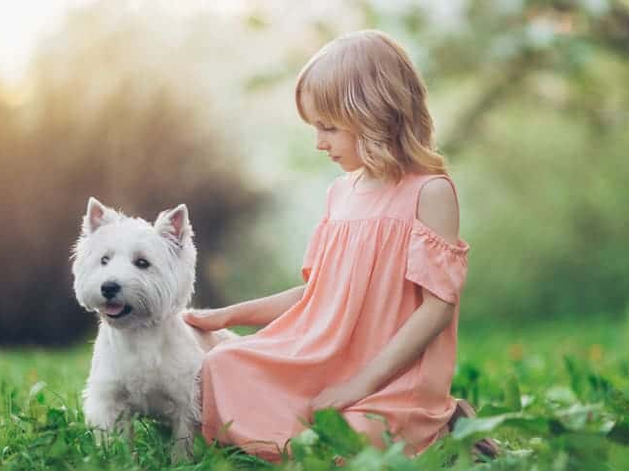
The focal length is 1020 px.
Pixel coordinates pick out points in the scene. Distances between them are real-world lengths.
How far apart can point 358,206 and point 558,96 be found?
832cm

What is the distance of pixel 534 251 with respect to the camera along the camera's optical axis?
11.9 meters

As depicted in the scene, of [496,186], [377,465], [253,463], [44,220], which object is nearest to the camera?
[377,465]

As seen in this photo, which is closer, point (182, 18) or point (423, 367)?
point (423, 367)

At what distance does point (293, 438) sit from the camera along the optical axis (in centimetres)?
280

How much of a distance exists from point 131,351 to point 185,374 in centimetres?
17

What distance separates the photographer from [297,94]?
3.13 meters

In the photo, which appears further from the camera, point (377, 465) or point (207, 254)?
point (207, 254)

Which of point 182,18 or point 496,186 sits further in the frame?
point 496,186

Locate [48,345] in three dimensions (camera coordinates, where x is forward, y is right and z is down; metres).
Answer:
(9.33, -2.42, 1.00)

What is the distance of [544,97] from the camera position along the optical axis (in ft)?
34.6

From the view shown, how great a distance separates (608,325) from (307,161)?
3217 mm

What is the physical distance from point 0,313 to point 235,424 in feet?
22.2

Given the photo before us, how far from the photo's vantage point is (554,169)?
481 inches

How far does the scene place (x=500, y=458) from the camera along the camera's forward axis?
2.80 metres

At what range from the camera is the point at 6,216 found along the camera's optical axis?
29.5 feet

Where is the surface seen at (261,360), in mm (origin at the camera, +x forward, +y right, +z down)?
(3029, -156, 369)

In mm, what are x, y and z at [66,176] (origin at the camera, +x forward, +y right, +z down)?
(9048, -2191, -522)

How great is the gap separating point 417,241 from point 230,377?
0.68 metres

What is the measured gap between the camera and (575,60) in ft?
26.8

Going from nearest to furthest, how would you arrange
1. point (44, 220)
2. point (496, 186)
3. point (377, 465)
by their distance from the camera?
point (377, 465), point (44, 220), point (496, 186)

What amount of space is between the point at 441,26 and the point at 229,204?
260 cm

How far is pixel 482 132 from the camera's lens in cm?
1046
